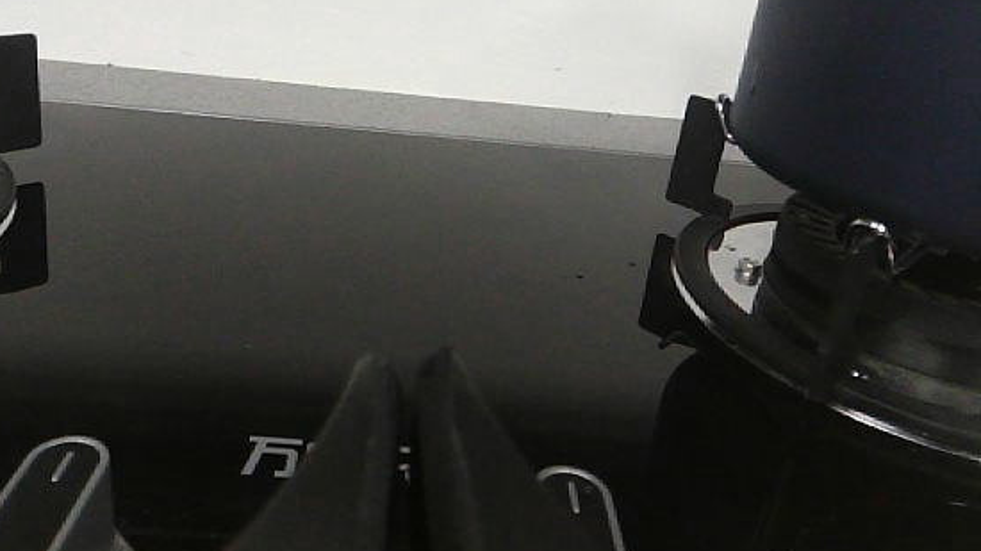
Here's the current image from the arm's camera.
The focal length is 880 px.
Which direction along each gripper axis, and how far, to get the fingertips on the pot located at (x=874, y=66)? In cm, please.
Right 13.2 centimetres, up 1.2 centimetres, forward 14.4 centimetres.
